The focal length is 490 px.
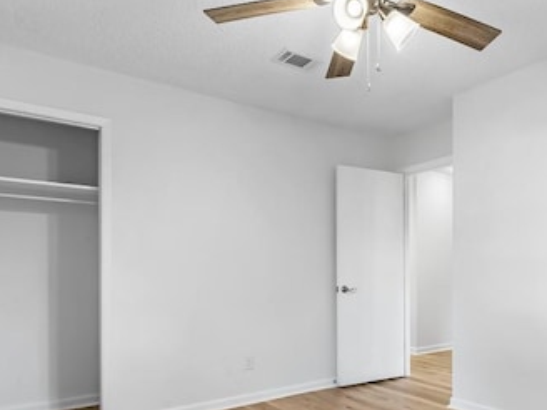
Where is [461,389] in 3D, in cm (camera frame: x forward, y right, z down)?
(358, 146, 144)

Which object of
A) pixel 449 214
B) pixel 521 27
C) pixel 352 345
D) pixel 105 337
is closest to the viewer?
pixel 521 27

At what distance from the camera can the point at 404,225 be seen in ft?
16.1

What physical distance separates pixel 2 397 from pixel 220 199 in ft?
7.00

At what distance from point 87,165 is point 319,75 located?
204cm

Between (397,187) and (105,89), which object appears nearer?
(105,89)

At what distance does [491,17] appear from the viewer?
267 cm

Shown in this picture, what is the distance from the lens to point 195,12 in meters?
2.90

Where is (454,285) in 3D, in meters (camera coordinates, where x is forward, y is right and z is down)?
(3.72, 1.45, 0.65)

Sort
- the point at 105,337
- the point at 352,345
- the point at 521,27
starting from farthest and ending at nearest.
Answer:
the point at 352,345 → the point at 105,337 → the point at 521,27

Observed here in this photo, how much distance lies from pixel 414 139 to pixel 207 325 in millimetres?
2705

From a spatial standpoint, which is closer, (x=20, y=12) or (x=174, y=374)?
(x=20, y=12)

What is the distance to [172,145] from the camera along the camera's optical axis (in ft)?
13.2

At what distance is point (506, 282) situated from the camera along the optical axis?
10.9 ft

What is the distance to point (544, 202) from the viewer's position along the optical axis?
3095mm

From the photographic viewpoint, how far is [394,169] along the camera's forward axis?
16.9 ft

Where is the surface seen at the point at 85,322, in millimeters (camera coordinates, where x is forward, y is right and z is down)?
(4251, -1474, 962)

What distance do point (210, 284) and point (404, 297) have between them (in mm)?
2034

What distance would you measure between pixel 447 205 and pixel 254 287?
11.5ft

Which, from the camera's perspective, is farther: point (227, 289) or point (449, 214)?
point (449, 214)

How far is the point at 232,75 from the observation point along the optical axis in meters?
3.75

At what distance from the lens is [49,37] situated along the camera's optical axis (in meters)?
3.35

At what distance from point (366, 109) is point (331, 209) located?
100 cm
